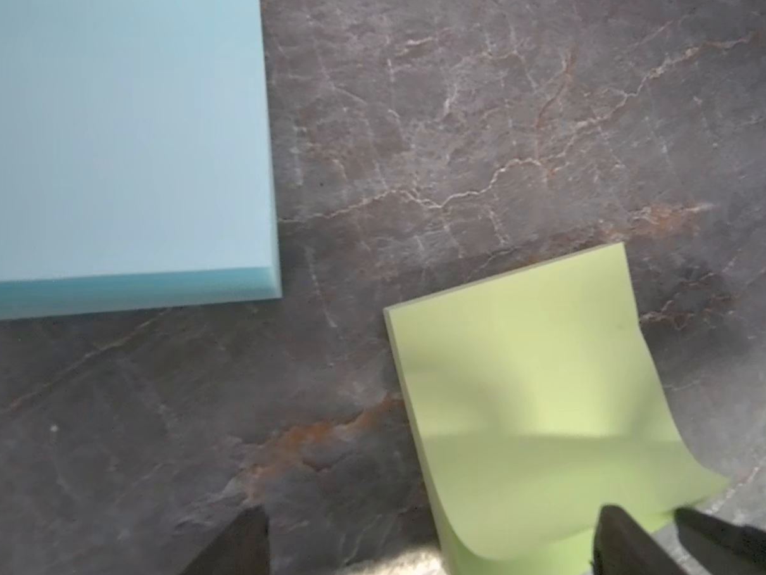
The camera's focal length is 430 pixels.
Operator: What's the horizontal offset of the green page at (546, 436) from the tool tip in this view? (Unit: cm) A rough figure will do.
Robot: 4 cm to the right
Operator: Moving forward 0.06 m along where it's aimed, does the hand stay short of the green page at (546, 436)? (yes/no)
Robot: no
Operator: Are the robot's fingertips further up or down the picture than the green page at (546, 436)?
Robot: down
